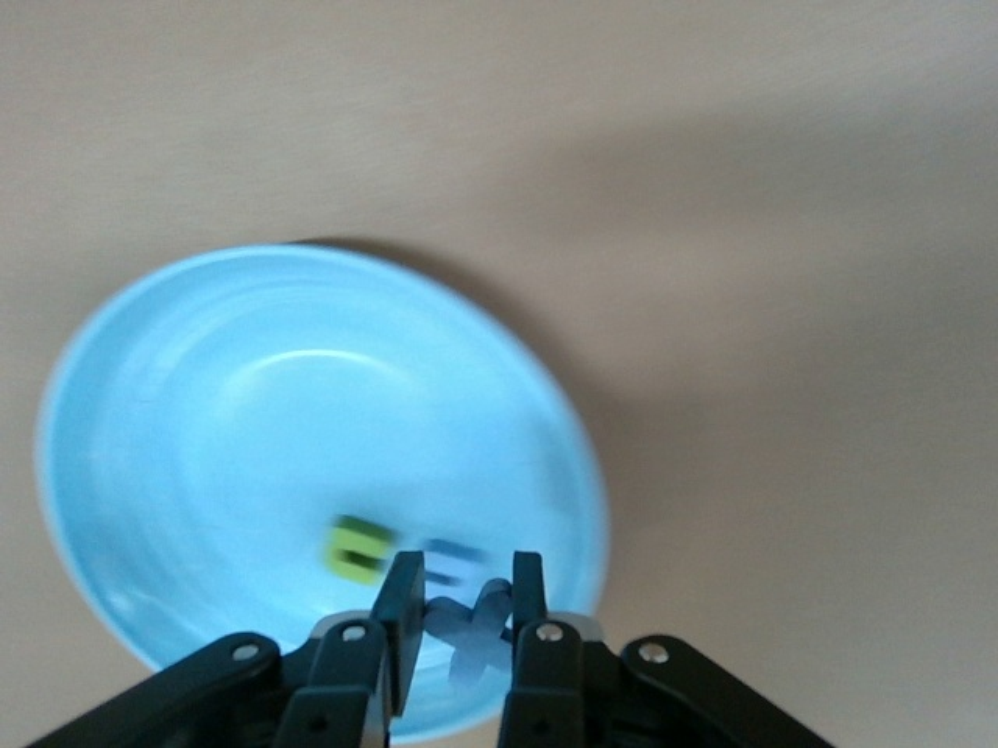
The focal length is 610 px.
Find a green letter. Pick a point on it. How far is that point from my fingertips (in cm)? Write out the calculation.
Where the fingertips would meet: at (466, 608), depth ~ 16.4 cm
Green letter: at (360, 549), depth ~ 22.5 cm
Forward = object depth - fingertip depth = 22.5 - 16.4 = 6.1 cm
Right of the fingertips ~ -4.3 cm
Down from the fingertips ~ 0.1 cm
Distance = sqrt(forward**2 + right**2 + down**2) = sqrt(6.1**2 + (-4.3)**2 + 0.1**2) = 7.5 cm
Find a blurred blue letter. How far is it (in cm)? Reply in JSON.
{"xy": [452, 557], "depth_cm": 22.5}
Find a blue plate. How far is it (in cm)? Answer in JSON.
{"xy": [281, 421], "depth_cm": 22.1}
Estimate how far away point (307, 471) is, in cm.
22.7
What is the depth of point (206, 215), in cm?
20.4
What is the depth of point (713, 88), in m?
0.178
